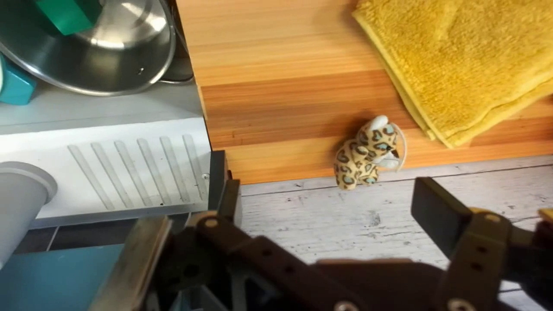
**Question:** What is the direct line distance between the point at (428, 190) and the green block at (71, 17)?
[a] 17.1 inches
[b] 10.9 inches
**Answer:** b

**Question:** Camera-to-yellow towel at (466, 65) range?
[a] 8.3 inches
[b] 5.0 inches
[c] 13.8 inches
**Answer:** a

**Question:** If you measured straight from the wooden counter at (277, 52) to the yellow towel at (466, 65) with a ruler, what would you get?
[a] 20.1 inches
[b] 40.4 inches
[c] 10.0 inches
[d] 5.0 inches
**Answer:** d

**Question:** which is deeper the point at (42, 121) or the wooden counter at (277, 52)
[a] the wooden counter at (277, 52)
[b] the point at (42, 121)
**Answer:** b

